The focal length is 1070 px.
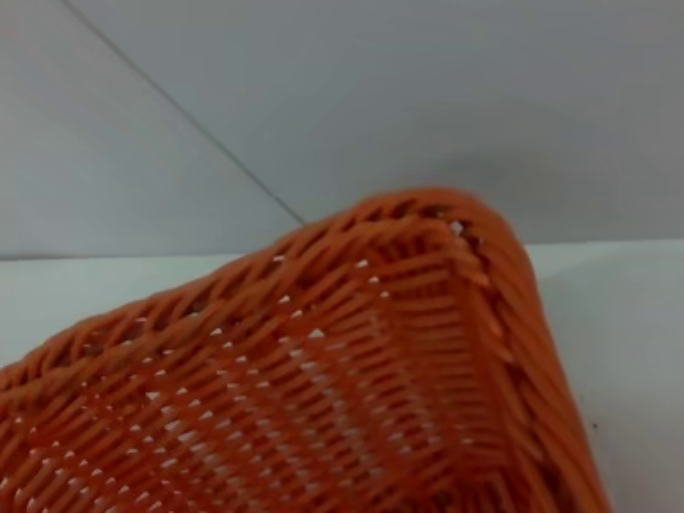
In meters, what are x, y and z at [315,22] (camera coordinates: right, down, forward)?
(-0.007, -0.062, 0.288)

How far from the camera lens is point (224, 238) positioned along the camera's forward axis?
0.43 m

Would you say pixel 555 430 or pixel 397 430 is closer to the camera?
pixel 555 430

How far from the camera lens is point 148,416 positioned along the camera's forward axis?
314 mm

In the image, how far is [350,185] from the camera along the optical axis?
35.7 centimetres

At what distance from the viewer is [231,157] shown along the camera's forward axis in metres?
0.37

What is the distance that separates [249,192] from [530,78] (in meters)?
0.13

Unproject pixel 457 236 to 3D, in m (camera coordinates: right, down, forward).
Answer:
(0.027, -0.005, 0.247)

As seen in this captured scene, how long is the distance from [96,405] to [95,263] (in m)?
0.19

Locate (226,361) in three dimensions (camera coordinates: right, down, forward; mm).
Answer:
(-32, 29, 295)

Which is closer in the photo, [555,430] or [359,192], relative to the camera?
[555,430]

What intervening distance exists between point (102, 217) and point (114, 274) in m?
0.04

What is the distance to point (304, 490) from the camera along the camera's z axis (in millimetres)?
328

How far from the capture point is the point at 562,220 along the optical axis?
0.34 metres

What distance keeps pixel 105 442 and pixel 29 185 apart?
0.525 ft

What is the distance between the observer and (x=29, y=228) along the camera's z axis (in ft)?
1.60

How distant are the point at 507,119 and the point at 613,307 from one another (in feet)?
0.23

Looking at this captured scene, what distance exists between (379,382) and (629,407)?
72 mm

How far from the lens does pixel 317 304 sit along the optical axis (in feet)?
0.91

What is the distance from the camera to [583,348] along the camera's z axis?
0.32m

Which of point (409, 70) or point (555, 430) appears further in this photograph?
point (409, 70)
